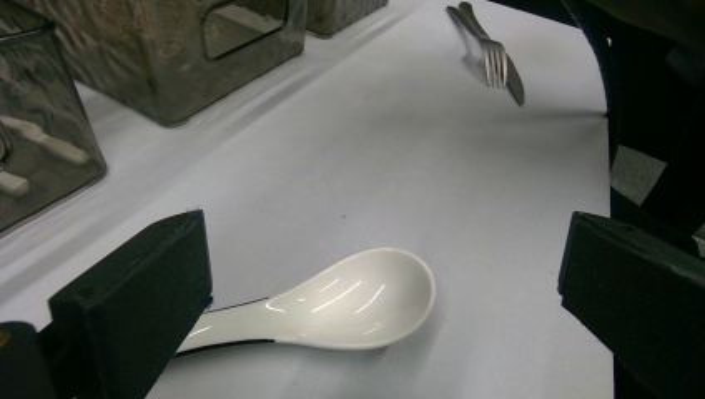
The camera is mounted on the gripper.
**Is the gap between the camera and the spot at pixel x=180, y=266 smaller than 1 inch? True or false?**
False.

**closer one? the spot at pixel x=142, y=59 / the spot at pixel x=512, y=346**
spot at pixel x=512, y=346

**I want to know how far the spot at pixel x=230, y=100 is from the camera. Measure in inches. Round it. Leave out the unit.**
10

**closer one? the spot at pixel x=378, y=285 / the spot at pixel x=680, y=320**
spot at pixel x=680, y=320

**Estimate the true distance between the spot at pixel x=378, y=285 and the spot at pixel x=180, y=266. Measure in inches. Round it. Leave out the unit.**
4

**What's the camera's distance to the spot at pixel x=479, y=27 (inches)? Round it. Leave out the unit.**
16

